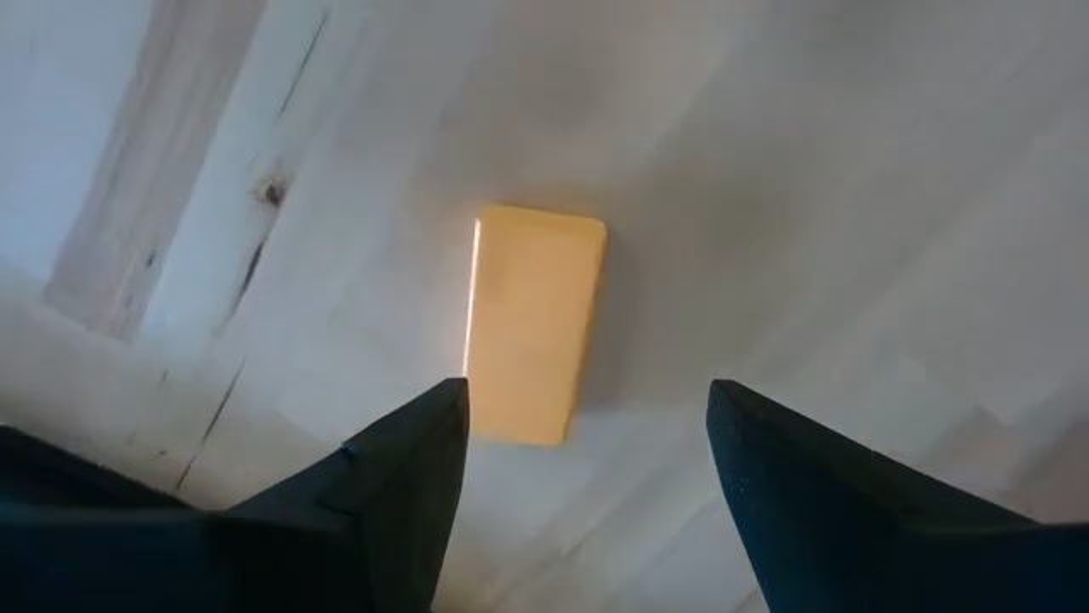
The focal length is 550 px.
Side to side, the width of the orange block is about 29 millimetres.
Measured from the camera, the orange block is 125 millimetres away.
